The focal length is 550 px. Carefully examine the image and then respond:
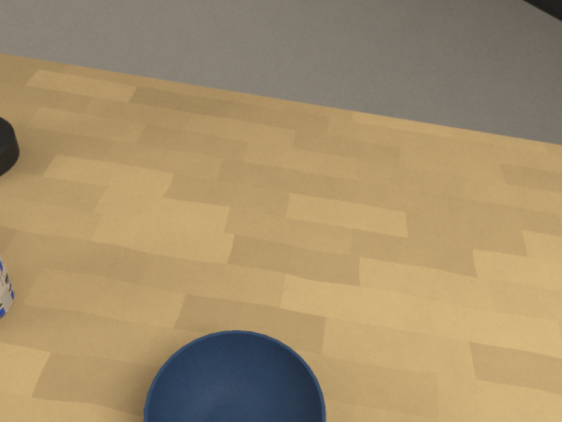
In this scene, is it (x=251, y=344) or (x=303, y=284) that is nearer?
(x=251, y=344)

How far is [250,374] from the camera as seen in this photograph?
1.594 ft

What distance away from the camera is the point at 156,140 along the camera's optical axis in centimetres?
73.1

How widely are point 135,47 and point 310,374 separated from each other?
247.0cm

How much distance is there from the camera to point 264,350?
0.48m

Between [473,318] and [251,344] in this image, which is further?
[473,318]

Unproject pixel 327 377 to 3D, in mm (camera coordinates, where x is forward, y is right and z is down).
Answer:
(509, 44, 155)

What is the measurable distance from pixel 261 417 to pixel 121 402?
0.398ft

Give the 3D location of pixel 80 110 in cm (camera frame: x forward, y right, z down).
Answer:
(76.0, -27.9, -13.9)

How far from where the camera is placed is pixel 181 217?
25.01 inches

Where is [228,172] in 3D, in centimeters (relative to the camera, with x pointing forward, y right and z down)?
(70.0, -6.7, -5.0)

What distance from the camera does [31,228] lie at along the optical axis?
601 millimetres

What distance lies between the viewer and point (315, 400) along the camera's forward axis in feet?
1.46

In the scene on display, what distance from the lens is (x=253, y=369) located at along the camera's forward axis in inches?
19.11

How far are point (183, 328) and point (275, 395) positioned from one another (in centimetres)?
11.5

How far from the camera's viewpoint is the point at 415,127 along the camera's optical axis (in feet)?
2.67

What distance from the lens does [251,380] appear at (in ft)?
1.59

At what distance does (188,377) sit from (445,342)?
0.847 feet

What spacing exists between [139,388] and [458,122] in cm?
224.5

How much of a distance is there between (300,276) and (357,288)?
63mm
